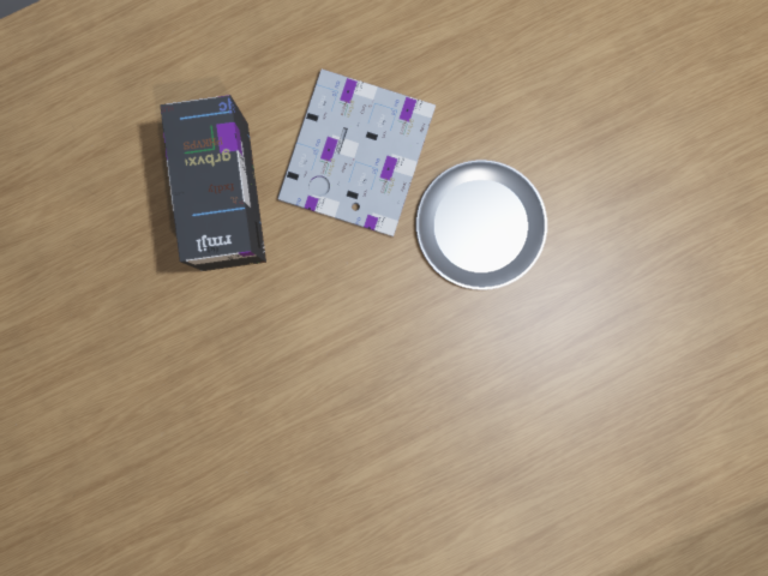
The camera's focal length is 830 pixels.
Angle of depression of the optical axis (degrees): 86
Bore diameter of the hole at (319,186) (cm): 2.2
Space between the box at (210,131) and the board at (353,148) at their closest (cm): 2.1
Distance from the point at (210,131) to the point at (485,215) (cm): 29.2
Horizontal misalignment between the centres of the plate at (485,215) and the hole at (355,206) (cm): 13.2
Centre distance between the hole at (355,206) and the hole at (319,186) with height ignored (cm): 4.3
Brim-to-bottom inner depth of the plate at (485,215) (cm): 0.9
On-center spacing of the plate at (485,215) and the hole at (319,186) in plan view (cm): 17.3
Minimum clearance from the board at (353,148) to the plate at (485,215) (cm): 1.6
